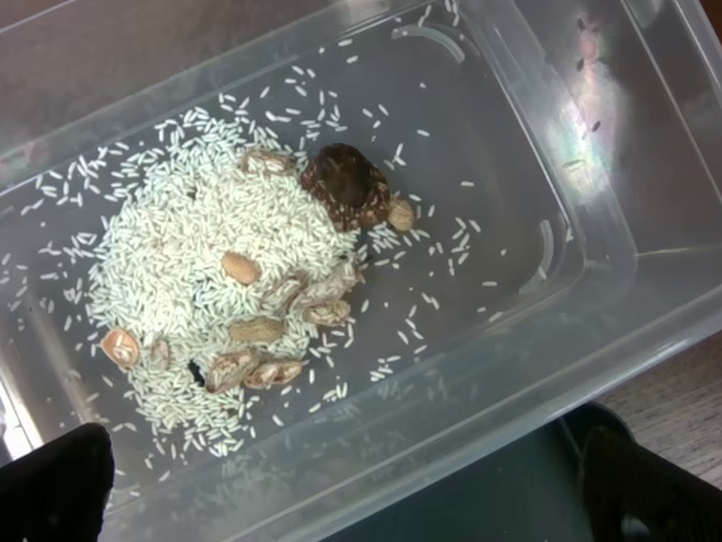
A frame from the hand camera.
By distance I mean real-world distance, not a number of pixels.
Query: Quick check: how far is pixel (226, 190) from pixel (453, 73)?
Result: A string stretched from pixel (226, 190) to pixel (453, 73) would measure 12.8 cm.
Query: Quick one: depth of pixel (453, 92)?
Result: Pixel (453, 92) has a depth from the camera of 24.7 cm.
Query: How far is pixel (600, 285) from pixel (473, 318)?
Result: In the real scene, pixel (600, 285) and pixel (473, 318) are separated by 6.6 cm, point to point.
